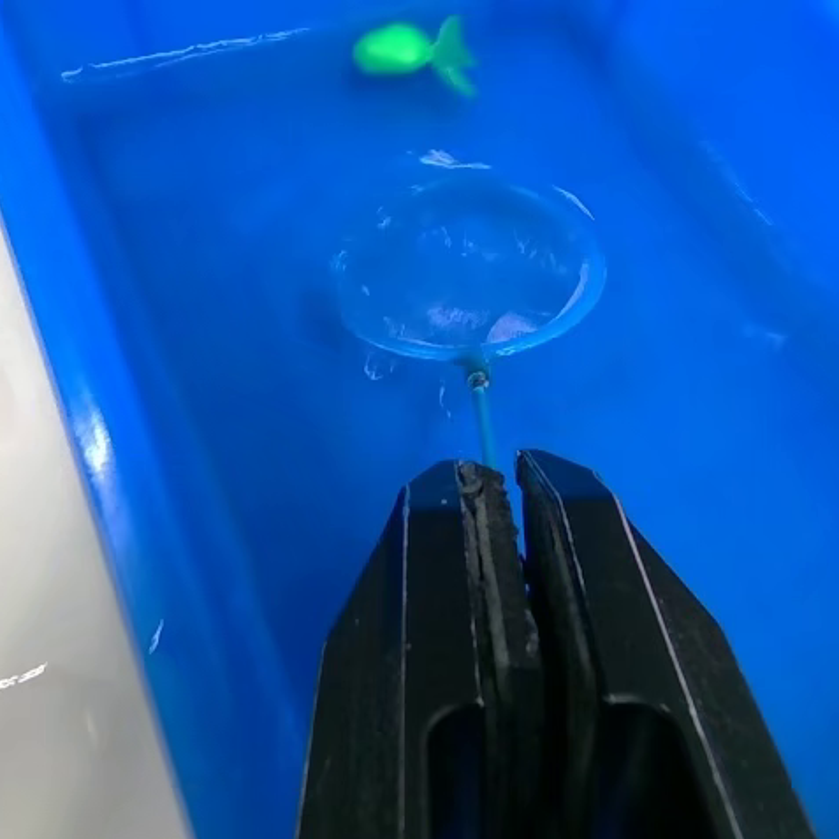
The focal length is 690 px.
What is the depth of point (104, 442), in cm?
10.1
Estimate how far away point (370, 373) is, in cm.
17.1
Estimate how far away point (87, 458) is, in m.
0.100
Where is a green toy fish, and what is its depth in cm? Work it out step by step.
Position in the image: (393, 51)
Endpoints: (354, 56), (472, 56)
Span in the image = 472 - 354 = 118 px
Real span ~ 3.7 cm
Depth = focal length * real span / span in the image = 690 * 3.7 / 118 = 21.6 cm
